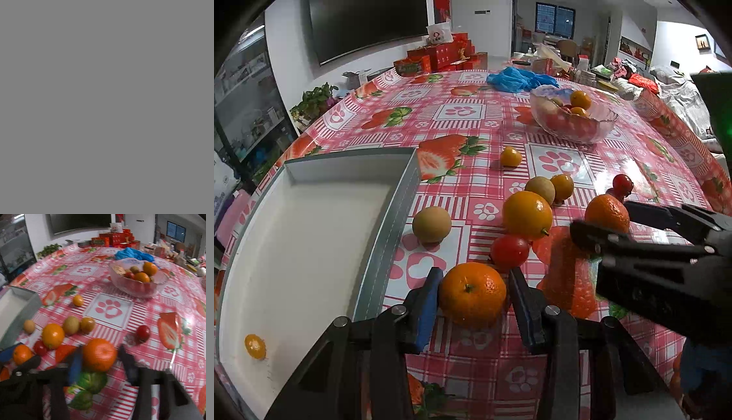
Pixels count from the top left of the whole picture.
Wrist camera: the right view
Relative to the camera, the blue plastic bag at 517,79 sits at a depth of 13.2 inches.
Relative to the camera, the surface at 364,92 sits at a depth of 13.4 inches.
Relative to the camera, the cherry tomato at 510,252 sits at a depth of 4.8 inches.
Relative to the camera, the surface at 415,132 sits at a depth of 9.7 inches.
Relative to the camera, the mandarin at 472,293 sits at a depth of 3.7 inches.
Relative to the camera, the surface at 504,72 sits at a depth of 14.7 inches.
